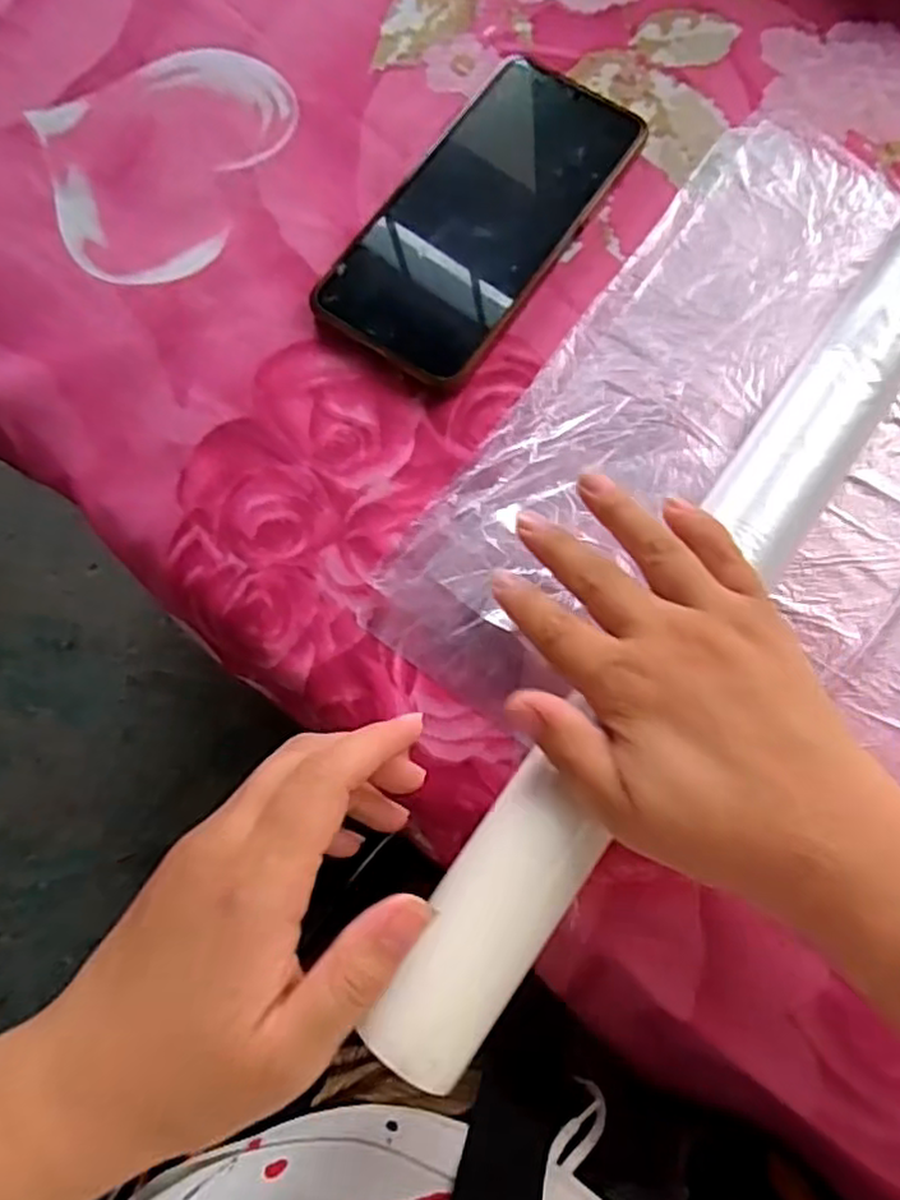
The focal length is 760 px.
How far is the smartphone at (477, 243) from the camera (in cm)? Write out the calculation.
Edge pixels: (583, 86), (376, 354)
Actual size across the line of sight ~ 14.8 cm
Size in pixels = sqrt((583 - 376)**2 + (354 - 86)**2) = 339 px
Depth = focal length * actual size / size in pixels = 760 * 14.8 / 339 = 33.2 cm
